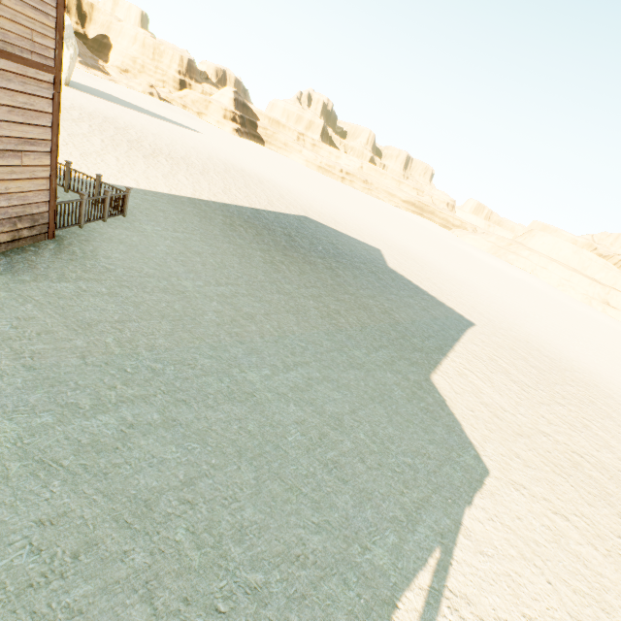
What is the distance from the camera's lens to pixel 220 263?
34.9ft

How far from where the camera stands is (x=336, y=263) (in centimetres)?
1642

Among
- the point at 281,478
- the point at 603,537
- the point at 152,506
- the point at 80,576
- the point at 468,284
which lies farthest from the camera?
the point at 468,284

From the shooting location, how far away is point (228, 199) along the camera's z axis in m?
18.8

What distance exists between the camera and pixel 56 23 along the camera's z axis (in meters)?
5.85

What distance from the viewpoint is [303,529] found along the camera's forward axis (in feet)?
14.2

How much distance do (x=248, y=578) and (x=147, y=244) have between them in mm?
9095

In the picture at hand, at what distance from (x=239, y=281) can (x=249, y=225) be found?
6.89 m

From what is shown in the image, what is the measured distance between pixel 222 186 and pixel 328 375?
18.1 meters

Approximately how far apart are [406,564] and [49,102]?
1056cm

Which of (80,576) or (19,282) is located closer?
(80,576)

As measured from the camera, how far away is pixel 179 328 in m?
6.89

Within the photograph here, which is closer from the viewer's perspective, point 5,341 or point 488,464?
point 5,341

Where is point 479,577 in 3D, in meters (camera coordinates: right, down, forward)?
(2.60, 4.10, 4.76)

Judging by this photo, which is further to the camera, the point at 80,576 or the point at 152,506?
the point at 152,506

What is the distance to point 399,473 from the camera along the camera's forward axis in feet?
19.3

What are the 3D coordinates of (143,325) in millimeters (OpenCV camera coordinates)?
(-3500, 314, 6492)

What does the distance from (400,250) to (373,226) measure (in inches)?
325

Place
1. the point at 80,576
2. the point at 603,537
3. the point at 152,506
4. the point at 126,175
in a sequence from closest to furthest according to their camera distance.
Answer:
the point at 80,576, the point at 152,506, the point at 603,537, the point at 126,175

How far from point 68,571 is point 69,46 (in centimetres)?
4620

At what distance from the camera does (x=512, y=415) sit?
32.0ft

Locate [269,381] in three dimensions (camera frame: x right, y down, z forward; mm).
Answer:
(-875, 1513, 6586)

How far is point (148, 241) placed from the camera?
9875 millimetres
